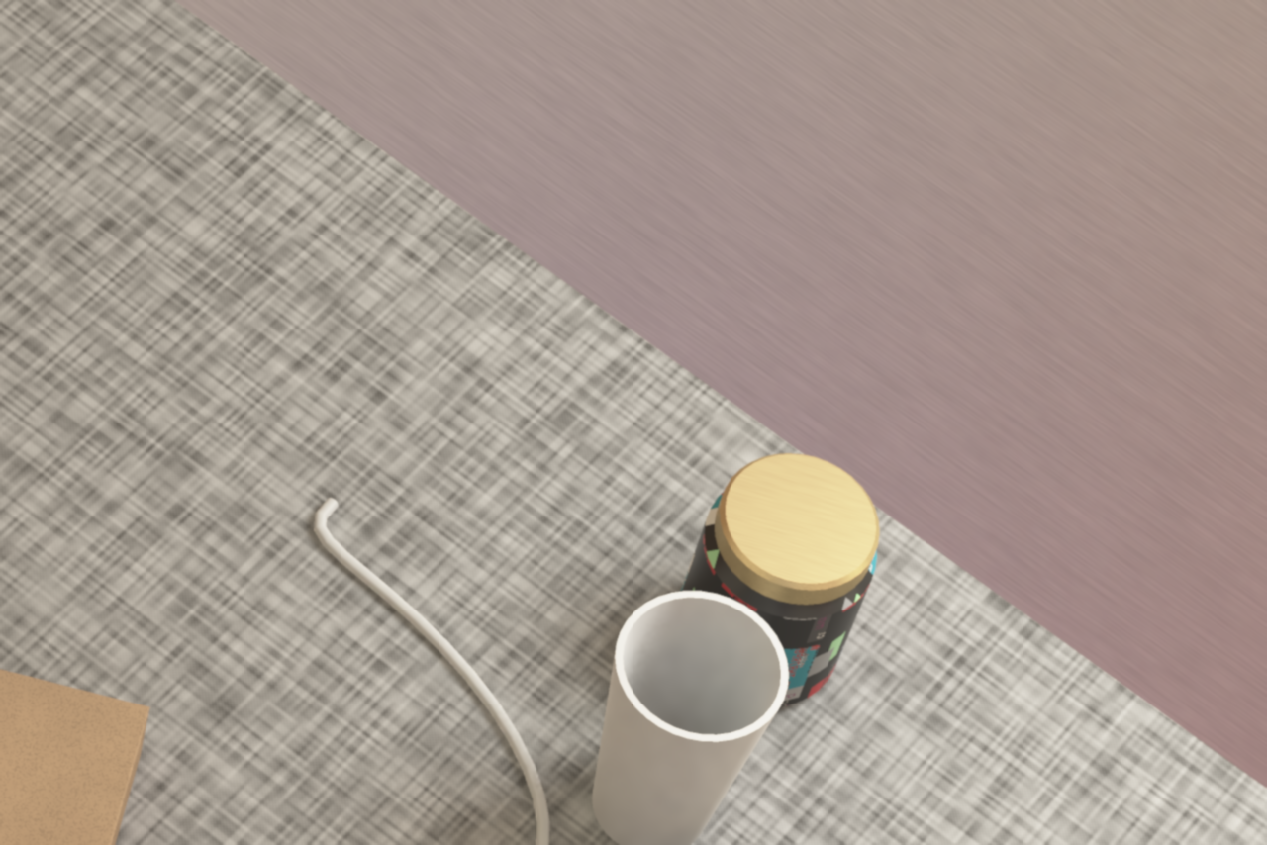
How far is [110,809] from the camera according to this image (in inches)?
77.55

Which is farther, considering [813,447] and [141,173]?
[813,447]

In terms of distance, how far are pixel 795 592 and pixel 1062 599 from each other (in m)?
1.23

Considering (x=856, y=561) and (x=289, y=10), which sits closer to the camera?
(x=856, y=561)

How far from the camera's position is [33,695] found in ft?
6.54

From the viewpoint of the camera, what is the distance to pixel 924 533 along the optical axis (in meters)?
3.25

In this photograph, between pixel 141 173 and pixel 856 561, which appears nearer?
pixel 856 561

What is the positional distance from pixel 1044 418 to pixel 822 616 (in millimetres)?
1299

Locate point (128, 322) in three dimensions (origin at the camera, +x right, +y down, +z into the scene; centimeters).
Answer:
(-22.1, -4.4, 215.8)

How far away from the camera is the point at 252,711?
2057 millimetres

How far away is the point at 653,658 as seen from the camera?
202.1 centimetres

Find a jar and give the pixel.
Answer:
(792, 557)

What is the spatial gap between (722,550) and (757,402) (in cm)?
124.8

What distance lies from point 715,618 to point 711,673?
0.03 m

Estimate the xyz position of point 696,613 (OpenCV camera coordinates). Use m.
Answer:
(0.026, 0.078, 2.004)

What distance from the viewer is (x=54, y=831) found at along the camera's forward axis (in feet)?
6.43

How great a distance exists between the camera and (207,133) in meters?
2.23

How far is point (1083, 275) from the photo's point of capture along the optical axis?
3.40 metres
